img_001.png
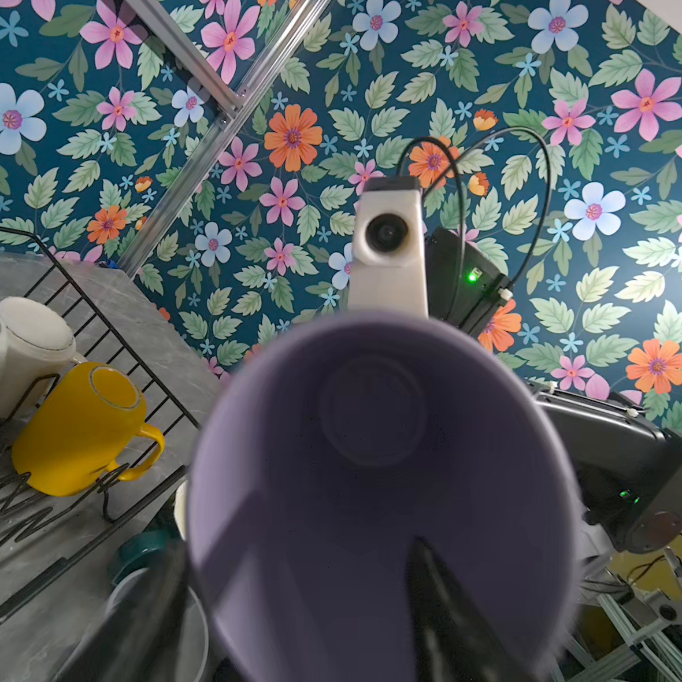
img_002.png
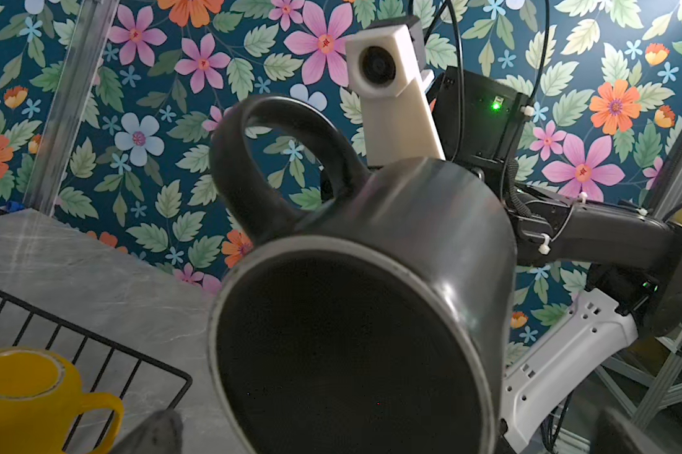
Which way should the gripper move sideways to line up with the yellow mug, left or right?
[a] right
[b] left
[b]
